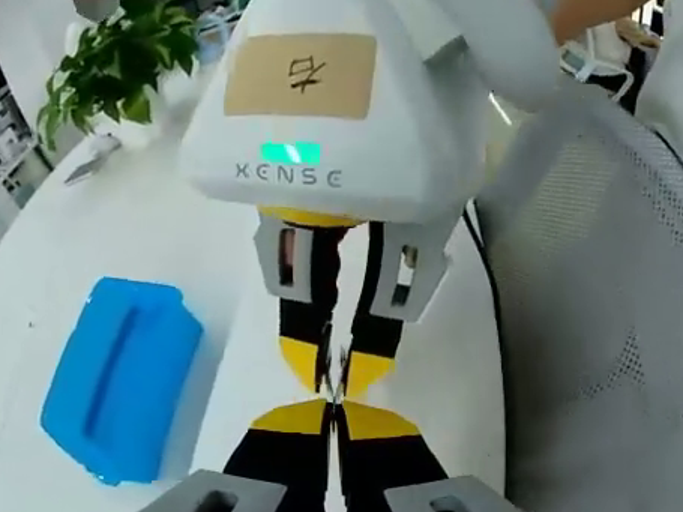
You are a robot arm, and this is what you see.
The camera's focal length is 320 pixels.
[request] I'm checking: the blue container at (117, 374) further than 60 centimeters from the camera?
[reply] no
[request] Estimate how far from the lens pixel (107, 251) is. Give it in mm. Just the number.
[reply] 358
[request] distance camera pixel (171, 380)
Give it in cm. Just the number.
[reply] 21.2
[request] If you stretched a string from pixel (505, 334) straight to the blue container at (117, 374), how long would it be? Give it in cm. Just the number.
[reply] 35.0
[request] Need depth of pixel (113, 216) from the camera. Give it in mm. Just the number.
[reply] 412
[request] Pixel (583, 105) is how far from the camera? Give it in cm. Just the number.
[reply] 16.6
